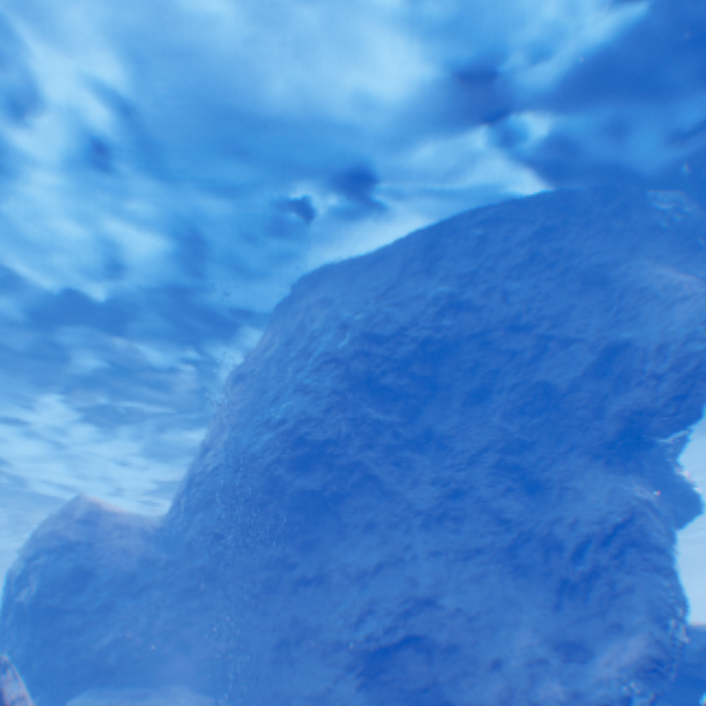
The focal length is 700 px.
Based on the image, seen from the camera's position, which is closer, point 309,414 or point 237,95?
point 237,95

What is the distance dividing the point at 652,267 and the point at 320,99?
20.7 feet

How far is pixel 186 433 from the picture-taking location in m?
21.6

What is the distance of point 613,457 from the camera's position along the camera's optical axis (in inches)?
478

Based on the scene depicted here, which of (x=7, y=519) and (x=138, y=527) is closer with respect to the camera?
(x=138, y=527)

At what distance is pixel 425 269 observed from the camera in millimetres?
13458

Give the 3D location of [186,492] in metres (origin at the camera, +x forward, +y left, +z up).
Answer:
(12.73, 3.17, -2.68)

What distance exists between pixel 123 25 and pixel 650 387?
9.27 metres

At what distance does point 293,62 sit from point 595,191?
20.2 feet

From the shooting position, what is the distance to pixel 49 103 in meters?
10.4

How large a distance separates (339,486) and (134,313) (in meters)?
6.46

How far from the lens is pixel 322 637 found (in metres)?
11.1

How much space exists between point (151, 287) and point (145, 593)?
20.8ft

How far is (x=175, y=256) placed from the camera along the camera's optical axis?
13841 millimetres

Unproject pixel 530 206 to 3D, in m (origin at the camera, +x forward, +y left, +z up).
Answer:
(13.54, -3.09, 2.50)

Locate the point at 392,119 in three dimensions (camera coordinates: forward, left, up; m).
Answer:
(11.59, -0.53, 3.50)

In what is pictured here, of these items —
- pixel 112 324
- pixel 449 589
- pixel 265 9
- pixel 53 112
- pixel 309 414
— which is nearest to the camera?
pixel 265 9

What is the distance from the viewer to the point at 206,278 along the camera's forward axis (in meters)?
14.6

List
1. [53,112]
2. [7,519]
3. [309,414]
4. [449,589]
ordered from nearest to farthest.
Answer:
[53,112], [449,589], [309,414], [7,519]

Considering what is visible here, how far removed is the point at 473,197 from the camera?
44.1ft

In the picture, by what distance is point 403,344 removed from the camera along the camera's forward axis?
1285 cm

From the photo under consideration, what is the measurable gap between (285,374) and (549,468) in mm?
4955

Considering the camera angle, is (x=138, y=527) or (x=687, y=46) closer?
(x=687, y=46)
